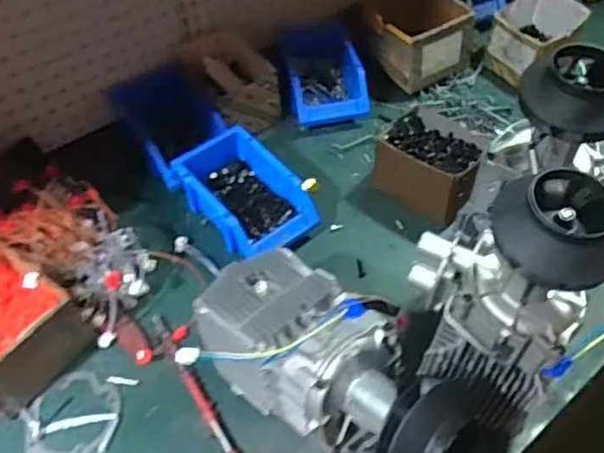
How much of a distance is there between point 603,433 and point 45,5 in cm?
157.0

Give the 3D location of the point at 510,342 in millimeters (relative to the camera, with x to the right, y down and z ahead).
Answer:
(177, 99, 494)

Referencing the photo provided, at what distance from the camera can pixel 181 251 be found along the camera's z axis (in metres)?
0.816

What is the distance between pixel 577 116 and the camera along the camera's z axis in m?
0.524

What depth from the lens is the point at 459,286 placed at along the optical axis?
54.4cm

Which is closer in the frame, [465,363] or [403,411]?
[403,411]

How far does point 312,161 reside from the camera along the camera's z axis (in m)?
0.921

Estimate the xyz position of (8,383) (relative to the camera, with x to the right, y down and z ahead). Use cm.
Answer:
(-30.5, 16.4, 64.8)

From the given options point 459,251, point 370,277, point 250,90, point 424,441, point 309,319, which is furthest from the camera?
point 250,90

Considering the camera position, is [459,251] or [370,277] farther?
[370,277]

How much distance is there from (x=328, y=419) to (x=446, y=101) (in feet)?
2.026

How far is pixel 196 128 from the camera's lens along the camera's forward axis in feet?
3.050

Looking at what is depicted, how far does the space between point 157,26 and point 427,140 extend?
438mm

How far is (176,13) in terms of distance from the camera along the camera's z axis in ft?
2.962

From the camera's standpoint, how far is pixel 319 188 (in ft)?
2.916

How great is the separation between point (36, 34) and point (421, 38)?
0.544 m

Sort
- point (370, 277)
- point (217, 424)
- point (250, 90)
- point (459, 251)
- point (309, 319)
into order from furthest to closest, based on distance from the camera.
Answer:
point (250, 90) → point (370, 277) → point (217, 424) → point (309, 319) → point (459, 251)

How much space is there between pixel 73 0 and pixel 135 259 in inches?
13.76

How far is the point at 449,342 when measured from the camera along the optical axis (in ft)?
1.936

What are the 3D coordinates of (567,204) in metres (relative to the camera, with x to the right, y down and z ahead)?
(0.210, -0.018, 0.456)

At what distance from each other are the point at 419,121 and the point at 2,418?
651 millimetres

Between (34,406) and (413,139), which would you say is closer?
(34,406)

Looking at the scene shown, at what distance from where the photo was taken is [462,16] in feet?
3.103
